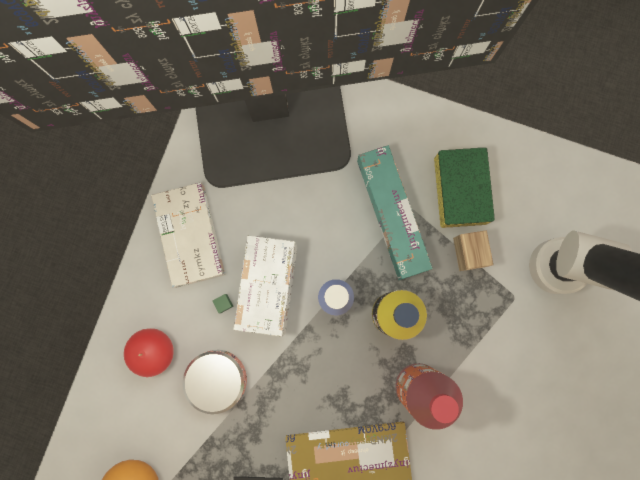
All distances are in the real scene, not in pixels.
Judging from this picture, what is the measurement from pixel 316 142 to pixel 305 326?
10.65 inches

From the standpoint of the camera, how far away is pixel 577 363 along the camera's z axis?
2.633 feet

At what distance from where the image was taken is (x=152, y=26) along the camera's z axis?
0.516m

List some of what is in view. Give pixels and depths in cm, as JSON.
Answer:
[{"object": "cube", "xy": [222, 303], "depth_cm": 79.6}]

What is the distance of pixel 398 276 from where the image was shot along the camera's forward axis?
80.3cm

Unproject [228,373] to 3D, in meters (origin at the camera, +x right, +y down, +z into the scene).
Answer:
(-0.125, 0.183, 0.770)

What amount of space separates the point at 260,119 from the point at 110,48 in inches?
12.22

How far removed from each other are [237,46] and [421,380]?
1.420ft

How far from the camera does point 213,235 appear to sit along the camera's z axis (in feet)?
2.640

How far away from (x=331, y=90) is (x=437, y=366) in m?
0.433

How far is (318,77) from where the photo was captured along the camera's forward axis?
0.687 metres

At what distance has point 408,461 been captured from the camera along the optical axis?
776 millimetres

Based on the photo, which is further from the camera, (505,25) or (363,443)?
(363,443)

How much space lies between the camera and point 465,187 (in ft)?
2.611

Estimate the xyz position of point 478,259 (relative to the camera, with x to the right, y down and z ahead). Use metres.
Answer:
(0.218, 0.027, 0.775)

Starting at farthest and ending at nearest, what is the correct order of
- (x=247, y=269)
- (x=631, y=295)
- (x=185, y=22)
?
(x=247, y=269), (x=631, y=295), (x=185, y=22)

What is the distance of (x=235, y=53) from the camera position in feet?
1.944

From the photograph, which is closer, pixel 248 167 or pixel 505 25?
pixel 505 25
